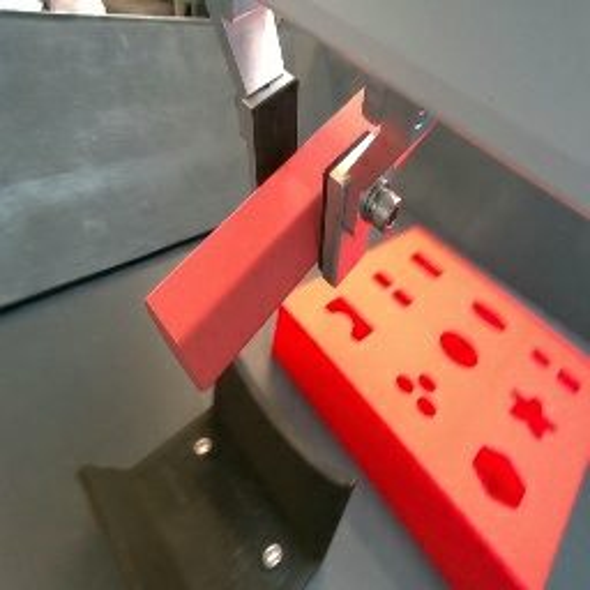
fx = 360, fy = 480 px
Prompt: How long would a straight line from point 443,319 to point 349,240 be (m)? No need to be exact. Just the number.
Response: 0.26

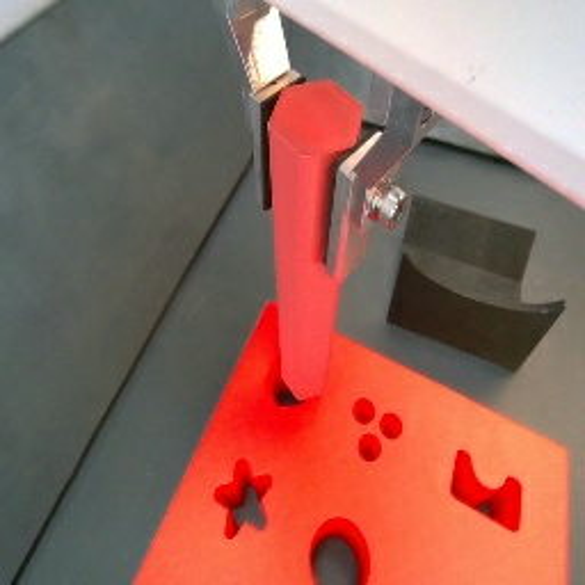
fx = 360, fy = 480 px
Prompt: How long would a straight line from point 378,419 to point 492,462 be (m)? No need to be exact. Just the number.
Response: 0.08

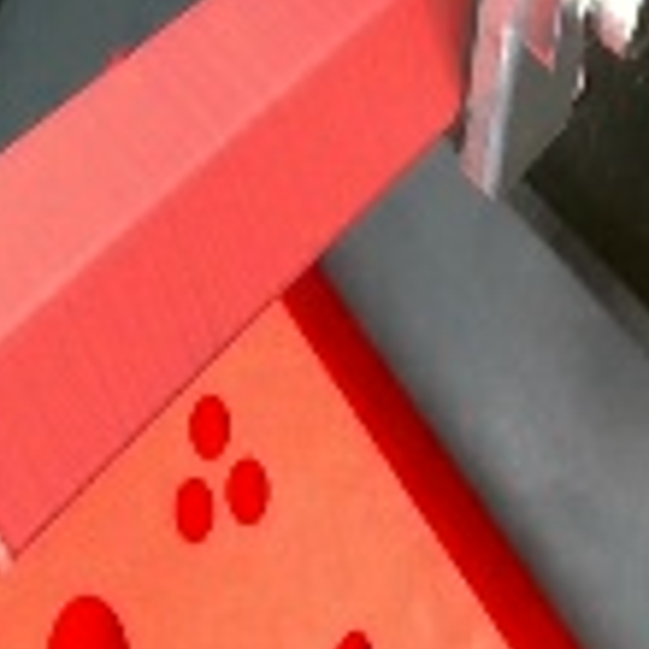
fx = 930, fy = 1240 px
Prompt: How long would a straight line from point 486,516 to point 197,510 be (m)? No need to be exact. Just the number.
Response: 0.09

